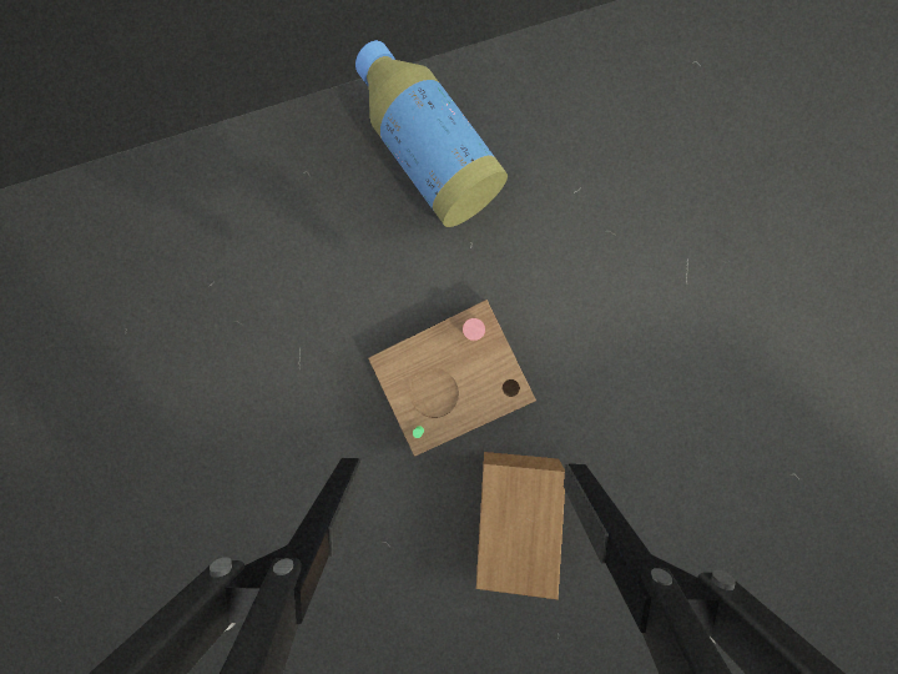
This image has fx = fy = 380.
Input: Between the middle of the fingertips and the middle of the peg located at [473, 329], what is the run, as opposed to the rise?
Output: 5.8 cm
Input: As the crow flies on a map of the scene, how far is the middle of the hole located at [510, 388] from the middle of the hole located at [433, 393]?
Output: 6.2 cm
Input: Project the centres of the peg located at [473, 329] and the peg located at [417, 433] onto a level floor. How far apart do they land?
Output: 9.4 cm
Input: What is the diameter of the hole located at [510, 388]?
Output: 1.4 cm
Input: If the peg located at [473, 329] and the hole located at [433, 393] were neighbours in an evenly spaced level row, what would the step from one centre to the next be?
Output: 6.1 cm
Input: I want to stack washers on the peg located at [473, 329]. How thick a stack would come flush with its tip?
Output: 1.4 cm
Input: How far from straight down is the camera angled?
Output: 6°
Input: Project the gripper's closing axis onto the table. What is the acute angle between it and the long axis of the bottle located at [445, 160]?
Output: 53°
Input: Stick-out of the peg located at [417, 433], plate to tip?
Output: 0.8 cm
